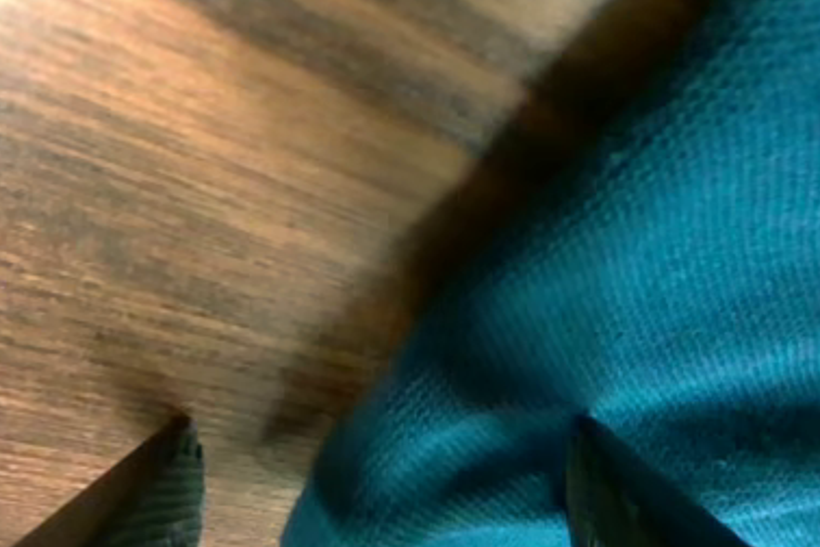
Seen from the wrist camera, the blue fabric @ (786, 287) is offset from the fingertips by 4.8 cm right.
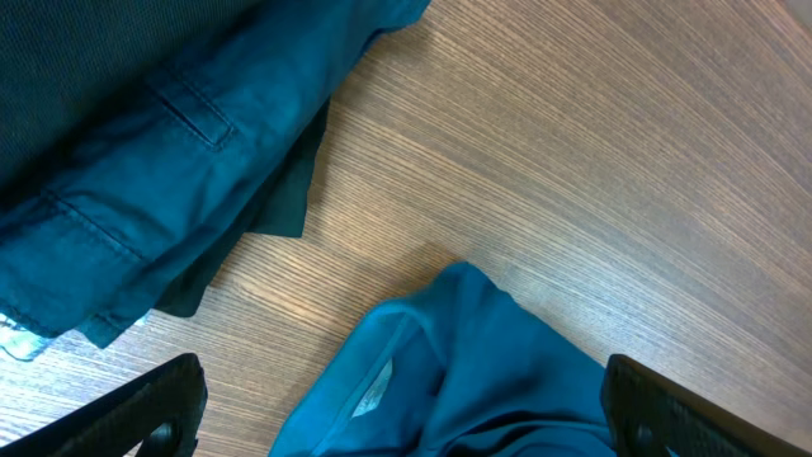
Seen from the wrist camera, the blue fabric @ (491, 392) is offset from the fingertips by 5.7 cm right.
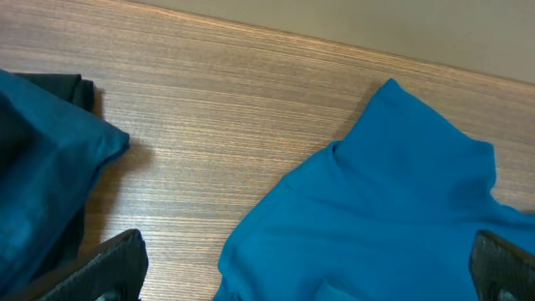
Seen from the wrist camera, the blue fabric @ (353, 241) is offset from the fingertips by 4.3 cm right.
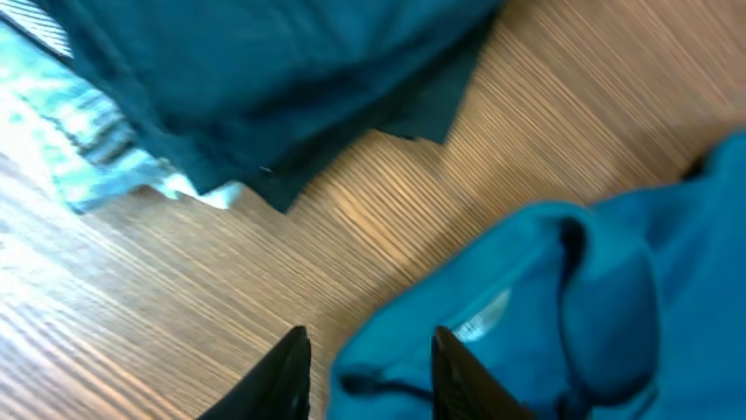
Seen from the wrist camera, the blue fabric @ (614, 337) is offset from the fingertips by 12.8 cm right.
